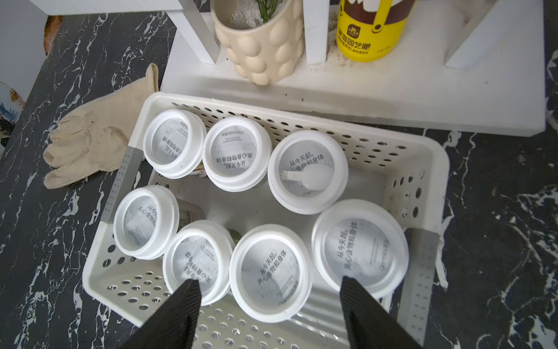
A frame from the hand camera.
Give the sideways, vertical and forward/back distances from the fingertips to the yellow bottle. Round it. 9 centimetres right, 13 centimetres up, 17 centimetres forward
